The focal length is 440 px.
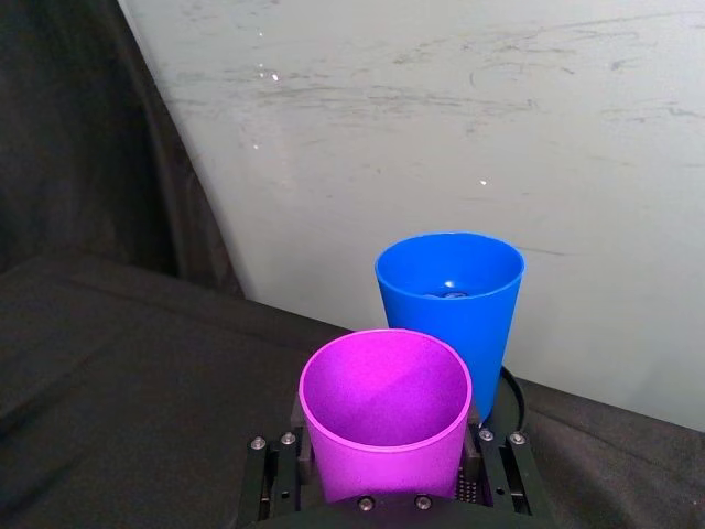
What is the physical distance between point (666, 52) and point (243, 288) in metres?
0.880

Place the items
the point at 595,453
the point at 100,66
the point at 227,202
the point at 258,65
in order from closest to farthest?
the point at 595,453 → the point at 258,65 → the point at 100,66 → the point at 227,202

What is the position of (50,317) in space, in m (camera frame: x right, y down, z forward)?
(-0.373, 0.066, 0.533)

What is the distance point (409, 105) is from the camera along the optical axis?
549 mm

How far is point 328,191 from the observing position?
0.712 metres

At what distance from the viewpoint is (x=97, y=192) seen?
738mm

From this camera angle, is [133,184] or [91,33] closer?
[91,33]

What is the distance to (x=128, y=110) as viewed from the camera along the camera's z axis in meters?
0.751

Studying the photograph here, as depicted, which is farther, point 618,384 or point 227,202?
point 227,202

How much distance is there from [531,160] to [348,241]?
34.0cm

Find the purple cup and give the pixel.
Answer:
(387, 414)

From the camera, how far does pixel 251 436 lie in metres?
0.342

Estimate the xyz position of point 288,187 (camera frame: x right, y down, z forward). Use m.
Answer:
(-0.111, -0.135, 0.763)

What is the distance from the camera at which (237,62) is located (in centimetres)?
67.0

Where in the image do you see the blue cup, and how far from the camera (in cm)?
[449,285], 27.0 cm

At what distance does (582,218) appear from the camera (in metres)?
0.505

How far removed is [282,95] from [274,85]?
1.8 cm

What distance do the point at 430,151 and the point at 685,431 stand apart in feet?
1.316

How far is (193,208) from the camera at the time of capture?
0.847 metres
